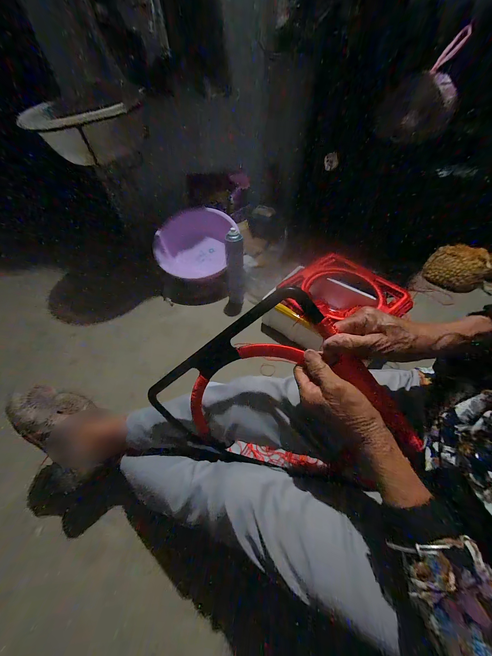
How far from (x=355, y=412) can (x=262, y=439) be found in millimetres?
171

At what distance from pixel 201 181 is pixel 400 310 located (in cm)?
92.7

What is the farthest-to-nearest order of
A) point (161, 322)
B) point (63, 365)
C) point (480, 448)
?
point (161, 322) → point (63, 365) → point (480, 448)

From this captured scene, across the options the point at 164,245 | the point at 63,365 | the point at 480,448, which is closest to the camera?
the point at 480,448

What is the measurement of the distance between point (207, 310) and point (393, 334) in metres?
0.824

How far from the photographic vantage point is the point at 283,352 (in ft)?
1.003

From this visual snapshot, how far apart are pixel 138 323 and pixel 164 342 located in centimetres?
12.5

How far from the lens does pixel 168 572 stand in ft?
0.787

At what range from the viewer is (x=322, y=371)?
0.885ft

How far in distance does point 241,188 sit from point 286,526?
1.154 meters

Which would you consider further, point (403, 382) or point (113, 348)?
point (113, 348)

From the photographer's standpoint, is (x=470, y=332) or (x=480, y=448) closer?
(x=480, y=448)

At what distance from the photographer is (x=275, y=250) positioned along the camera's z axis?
3.793ft

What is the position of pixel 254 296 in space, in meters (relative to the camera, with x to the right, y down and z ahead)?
(0.041, -0.143, 0.998)

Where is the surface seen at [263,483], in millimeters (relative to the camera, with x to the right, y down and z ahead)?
(26, 234, 327)

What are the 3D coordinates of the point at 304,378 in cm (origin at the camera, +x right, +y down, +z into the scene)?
(7.8, 6.7, 29.0)

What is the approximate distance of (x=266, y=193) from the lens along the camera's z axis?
3.407ft

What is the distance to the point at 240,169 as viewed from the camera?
0.919 m

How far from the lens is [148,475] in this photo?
16.38 inches

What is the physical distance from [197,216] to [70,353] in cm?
77.8

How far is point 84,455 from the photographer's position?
17.83 inches

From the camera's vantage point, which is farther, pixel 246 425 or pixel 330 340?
pixel 246 425

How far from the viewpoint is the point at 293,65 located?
15.81 inches
